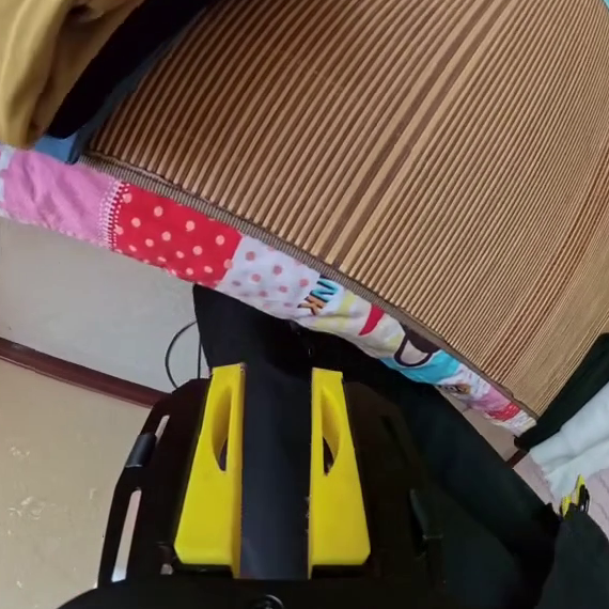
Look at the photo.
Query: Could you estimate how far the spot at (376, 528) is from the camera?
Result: about 0.058 meters
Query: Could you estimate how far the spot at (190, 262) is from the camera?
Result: about 0.235 meters
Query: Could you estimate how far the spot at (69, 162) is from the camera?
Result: about 0.162 meters
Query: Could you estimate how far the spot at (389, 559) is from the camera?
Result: about 0.050 meters
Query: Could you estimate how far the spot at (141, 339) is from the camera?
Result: about 0.806 meters
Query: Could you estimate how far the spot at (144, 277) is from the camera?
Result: about 0.727 meters
